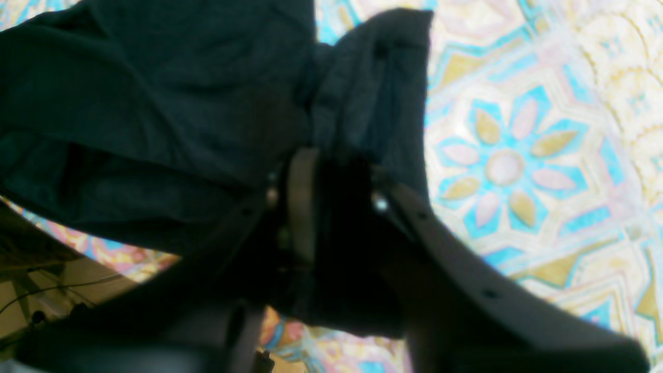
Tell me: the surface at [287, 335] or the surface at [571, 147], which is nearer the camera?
The surface at [571, 147].
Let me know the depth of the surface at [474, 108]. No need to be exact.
0.14m.
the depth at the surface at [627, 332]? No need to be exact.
0.13m.
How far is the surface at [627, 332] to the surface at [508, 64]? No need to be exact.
0.14m.
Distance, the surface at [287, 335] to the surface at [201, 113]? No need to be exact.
0.14m.
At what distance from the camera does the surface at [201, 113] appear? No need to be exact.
0.15m.
